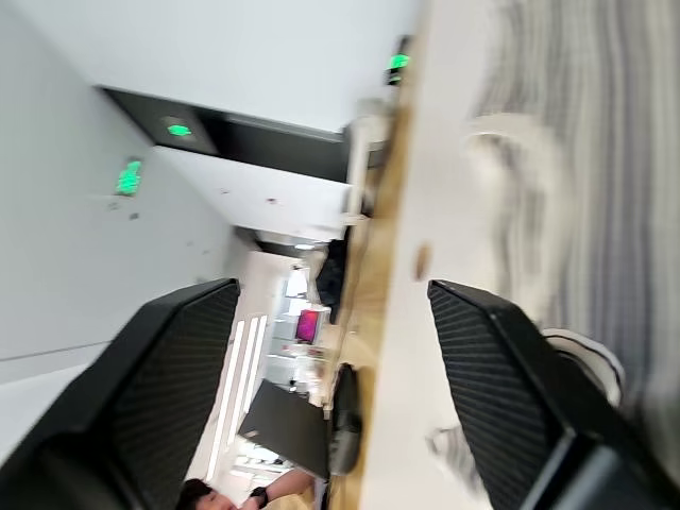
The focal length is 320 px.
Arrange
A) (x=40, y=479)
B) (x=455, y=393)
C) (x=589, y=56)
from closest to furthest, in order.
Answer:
(x=40, y=479) → (x=455, y=393) → (x=589, y=56)

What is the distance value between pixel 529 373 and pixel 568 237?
0.427 ft

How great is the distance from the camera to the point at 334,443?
0.506 meters

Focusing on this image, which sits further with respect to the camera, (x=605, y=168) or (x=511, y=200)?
(x=511, y=200)

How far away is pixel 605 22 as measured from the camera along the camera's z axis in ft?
0.540

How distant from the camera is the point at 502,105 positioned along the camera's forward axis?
228 millimetres

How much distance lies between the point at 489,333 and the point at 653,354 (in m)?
0.096

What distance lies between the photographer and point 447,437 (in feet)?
0.719

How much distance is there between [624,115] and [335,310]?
1.249 metres

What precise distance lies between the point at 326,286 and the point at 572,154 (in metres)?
1.241

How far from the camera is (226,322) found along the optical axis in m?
0.088

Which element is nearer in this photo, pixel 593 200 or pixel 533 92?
pixel 593 200

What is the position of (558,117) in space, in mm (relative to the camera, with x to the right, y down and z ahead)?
(122, -87, 180)

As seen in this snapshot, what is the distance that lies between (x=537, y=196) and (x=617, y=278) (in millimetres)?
62

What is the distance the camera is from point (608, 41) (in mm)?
162

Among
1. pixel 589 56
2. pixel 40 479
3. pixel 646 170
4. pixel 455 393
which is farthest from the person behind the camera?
pixel 589 56

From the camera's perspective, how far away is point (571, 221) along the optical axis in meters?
0.158

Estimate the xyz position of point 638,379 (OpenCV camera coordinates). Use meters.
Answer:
(0.111, 0.040, 0.119)

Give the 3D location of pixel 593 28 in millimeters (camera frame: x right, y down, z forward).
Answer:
(136, -132, 171)

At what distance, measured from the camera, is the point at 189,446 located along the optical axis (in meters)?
0.072

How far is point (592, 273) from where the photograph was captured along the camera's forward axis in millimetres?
144

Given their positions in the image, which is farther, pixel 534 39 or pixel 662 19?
pixel 534 39

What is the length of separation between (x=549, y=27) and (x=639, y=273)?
17.0 centimetres
